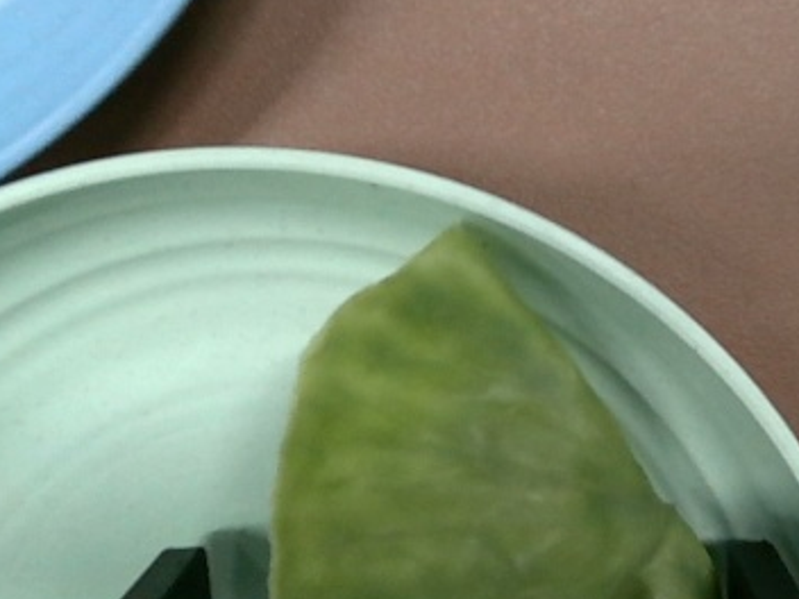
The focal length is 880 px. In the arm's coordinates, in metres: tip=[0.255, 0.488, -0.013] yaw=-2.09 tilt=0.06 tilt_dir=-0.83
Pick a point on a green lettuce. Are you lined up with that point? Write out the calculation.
Green lettuce: at (482, 550)
Where the gripper would land: (471, 554)
Gap right in the image ≈ 0.003 m
Gap up in the image ≈ 0.015 m
Image right, in the arm's axes = (cos(yaw), sin(yaw)) = (cos(-2.09), sin(-2.09)) = (-0.496, -0.868)
Image up, in the arm's axes = (-sin(yaw), cos(yaw)) = (0.868, -0.496)
Move = gap right × image right + gap up × image up = 0.003 × (-0.496, -0.868) + 0.015 × (0.868, -0.496) = (0.012, -0.010) m
New position = tip + move = (0.255, 0.488) + (0.012, -0.010) = (0.267, 0.478) m
Distance to move = √(0.012² + (-0.010)²) = 0.016 m
Lined up (within 0.02 m)? 0.016 < 0.02, so yes
